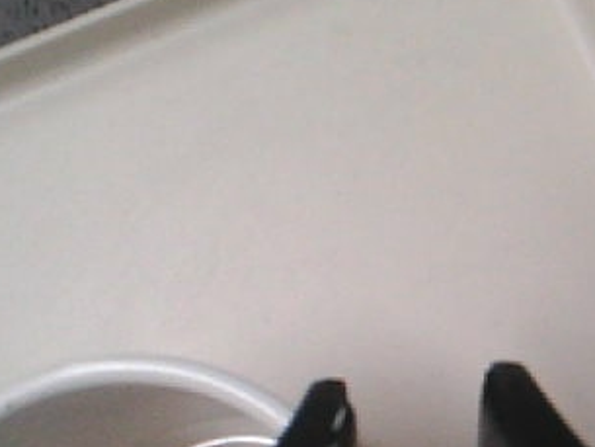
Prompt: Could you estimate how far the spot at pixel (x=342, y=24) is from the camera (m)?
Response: It's 0.28 metres away.

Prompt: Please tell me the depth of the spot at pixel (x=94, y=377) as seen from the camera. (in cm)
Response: That's 17 centimetres.

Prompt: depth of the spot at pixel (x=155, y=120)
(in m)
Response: Estimated at 0.28 metres.

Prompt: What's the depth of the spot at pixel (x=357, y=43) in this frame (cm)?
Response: Close to 27 centimetres.

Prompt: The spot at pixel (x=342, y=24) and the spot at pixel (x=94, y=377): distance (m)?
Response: Estimated: 0.14 metres.

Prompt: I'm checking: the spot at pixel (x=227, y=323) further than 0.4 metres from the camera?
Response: no

